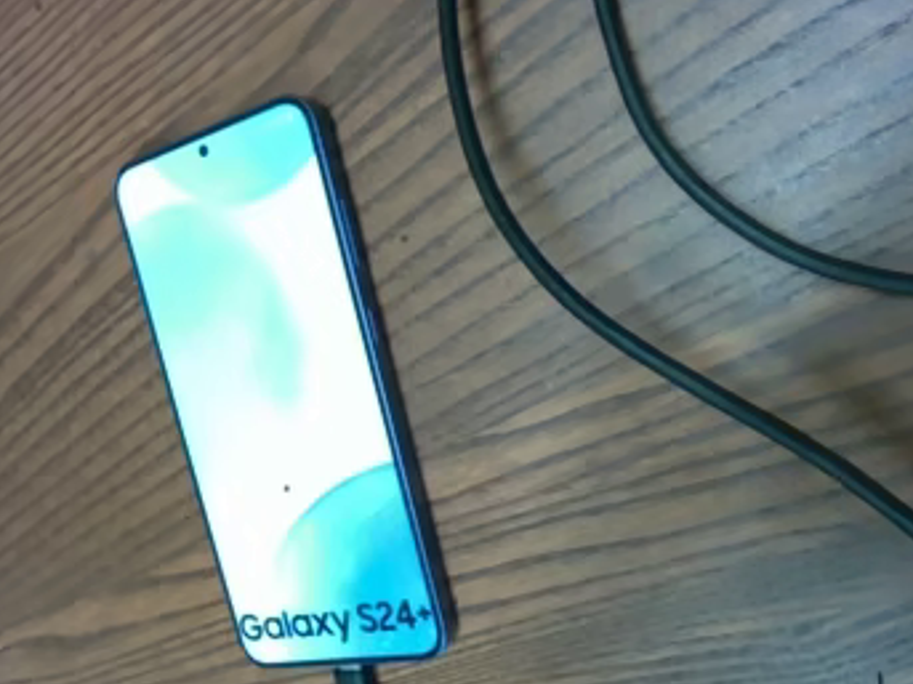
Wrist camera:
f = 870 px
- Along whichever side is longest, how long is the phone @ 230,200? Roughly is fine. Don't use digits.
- sixteen centimetres
